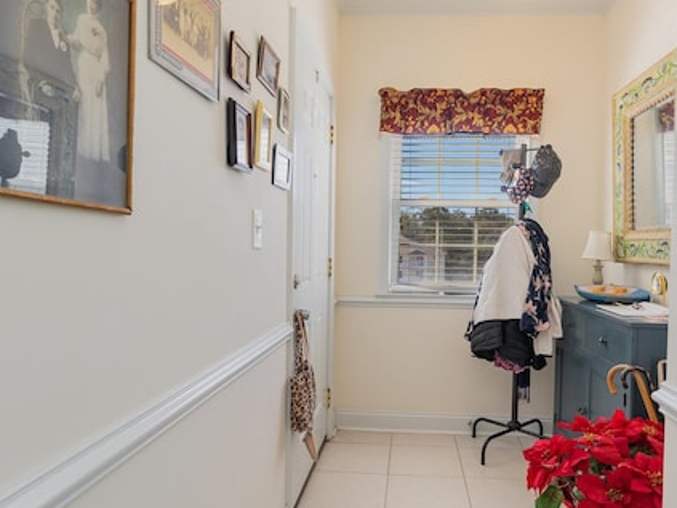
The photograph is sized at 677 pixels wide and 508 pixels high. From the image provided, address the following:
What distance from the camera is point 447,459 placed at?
8.90ft

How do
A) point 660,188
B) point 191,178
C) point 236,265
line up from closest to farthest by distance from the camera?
1. point 191,178
2. point 236,265
3. point 660,188

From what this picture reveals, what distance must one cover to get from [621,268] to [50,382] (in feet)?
9.14

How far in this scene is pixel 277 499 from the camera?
74.1 inches

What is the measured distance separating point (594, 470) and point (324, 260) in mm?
1849

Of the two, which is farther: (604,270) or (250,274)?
(604,270)

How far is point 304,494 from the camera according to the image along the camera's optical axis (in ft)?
7.73

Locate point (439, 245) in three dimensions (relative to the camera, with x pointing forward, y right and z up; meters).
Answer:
(3.18, 0.67, 0.05)

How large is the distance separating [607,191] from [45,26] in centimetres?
298

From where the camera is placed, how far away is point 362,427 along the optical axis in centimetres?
320

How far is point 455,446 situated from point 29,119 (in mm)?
2820

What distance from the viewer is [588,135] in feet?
9.80

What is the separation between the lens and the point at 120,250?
0.88 m

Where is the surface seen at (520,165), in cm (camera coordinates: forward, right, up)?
(275, 106, 51)

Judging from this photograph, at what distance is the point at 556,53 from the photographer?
3.02 meters

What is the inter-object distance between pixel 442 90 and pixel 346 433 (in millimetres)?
2264

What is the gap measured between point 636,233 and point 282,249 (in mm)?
1883

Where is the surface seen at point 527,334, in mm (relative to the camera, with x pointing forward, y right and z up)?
(2496, 999, -422)

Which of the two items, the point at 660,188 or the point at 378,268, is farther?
the point at 378,268

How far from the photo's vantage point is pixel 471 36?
3.10m

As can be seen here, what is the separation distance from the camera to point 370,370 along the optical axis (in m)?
3.21

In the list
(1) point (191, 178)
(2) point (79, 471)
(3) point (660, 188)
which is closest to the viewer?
(2) point (79, 471)

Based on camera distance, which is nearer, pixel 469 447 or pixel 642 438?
pixel 642 438
